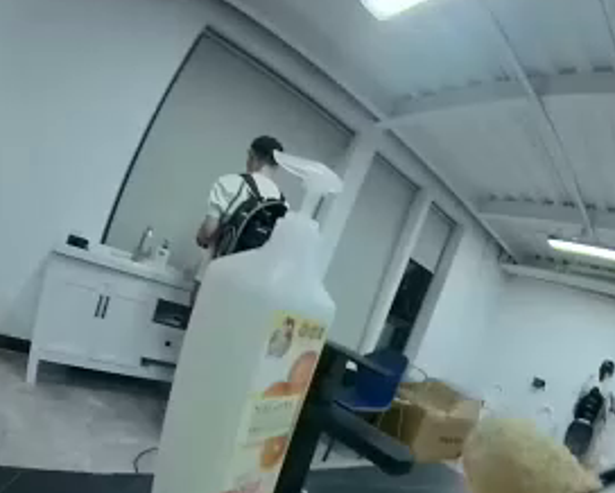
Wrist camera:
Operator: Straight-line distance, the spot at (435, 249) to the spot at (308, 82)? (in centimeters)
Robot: 238.5 cm
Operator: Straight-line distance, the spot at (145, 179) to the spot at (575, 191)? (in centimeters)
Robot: 344.6 cm
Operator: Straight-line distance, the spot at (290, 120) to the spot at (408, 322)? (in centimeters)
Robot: 257.7 cm
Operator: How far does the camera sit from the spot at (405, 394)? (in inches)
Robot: 101.7 in
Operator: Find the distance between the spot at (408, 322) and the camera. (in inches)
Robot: 157.4 in
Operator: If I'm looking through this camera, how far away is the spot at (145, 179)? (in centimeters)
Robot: 258.6 cm
